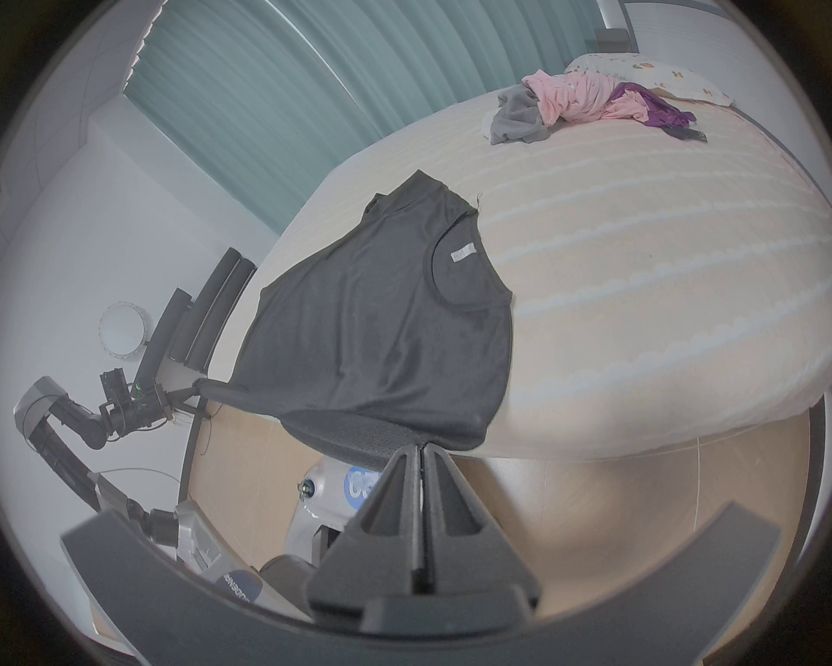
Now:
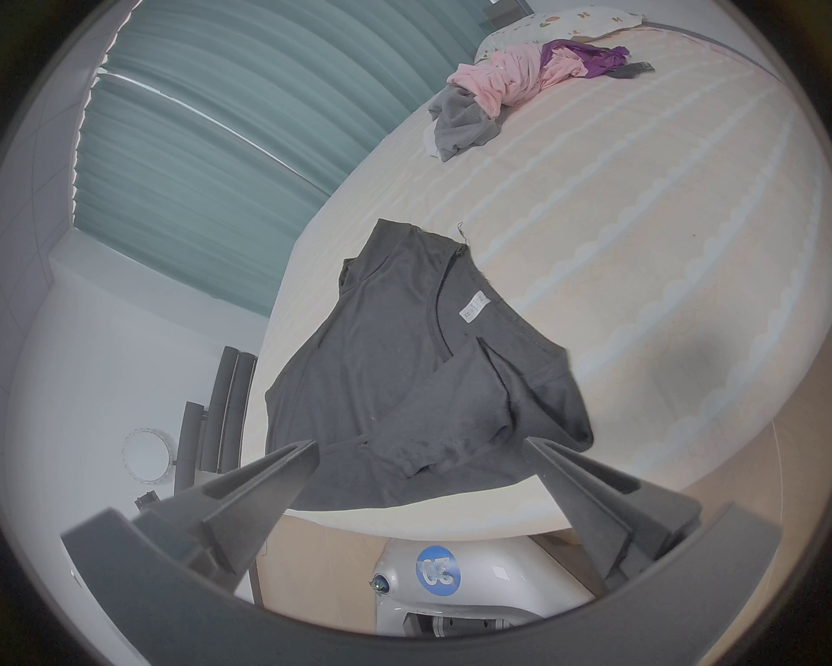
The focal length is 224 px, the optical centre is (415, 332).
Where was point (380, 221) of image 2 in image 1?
[418, 172]
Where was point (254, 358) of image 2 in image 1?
[253, 266]
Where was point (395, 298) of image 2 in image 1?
[406, 233]
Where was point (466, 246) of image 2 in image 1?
[476, 211]
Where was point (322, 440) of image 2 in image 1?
[303, 331]
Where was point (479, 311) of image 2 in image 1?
[465, 256]
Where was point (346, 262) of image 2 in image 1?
[377, 195]
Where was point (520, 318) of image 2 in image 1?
[491, 267]
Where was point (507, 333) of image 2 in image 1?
[478, 274]
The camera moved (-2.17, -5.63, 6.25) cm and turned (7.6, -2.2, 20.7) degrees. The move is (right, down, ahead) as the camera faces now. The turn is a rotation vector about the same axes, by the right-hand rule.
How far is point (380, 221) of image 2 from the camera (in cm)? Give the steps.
Same point in image 1: (418, 172)
Lens distortion: too large to triangulate
Depth ≈ 36.6 cm
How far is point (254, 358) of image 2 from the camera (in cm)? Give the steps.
Same point in image 1: (253, 266)
Lens distortion: too large to triangulate
Depth ≈ 202.6 cm
